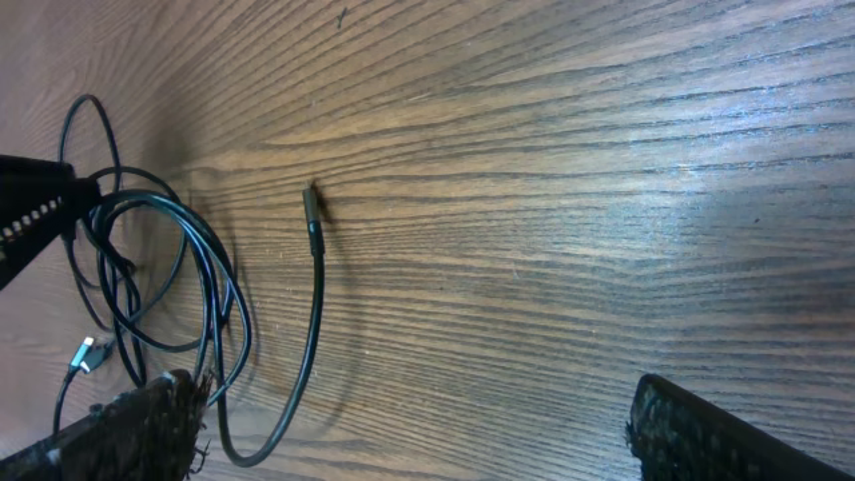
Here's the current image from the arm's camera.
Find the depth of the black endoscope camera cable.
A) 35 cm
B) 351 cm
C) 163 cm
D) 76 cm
A)

